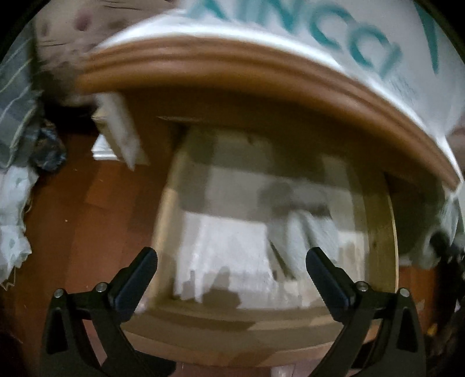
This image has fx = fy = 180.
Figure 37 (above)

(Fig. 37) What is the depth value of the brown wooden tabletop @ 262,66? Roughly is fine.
Roughly 8 centimeters from the viewpoint.
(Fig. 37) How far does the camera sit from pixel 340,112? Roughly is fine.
Estimated at 9 centimeters.
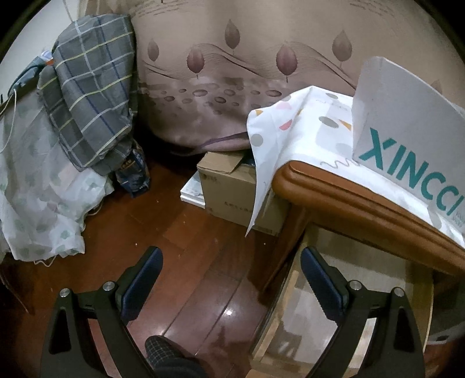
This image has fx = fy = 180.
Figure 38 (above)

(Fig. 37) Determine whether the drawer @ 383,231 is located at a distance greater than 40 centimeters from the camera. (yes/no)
No
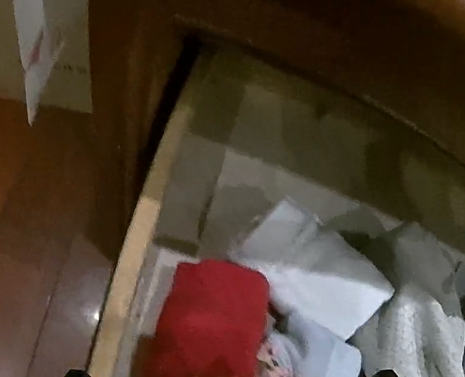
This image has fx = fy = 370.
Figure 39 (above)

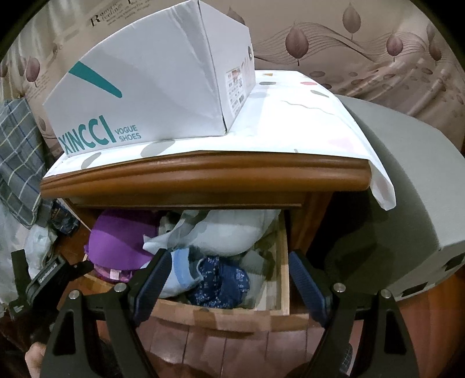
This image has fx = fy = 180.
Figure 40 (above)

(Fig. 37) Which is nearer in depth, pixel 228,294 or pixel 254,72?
Looks like pixel 254,72.
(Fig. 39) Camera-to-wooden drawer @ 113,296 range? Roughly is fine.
Roughly 15 centimeters.
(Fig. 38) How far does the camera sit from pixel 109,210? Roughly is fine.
That's 74 centimeters.
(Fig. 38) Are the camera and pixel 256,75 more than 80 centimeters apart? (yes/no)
No
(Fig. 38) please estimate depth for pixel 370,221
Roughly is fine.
About 13 centimeters from the camera.
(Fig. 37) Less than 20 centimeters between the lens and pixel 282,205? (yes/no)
No
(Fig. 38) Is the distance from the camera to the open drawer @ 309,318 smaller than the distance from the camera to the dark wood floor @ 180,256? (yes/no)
Yes
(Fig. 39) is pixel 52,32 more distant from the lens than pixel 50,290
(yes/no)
No
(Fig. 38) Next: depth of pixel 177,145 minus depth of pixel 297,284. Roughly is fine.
44 centimeters.
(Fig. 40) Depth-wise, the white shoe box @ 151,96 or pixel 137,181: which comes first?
The white shoe box @ 151,96, it seems.
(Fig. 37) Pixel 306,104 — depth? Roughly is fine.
9 centimeters.
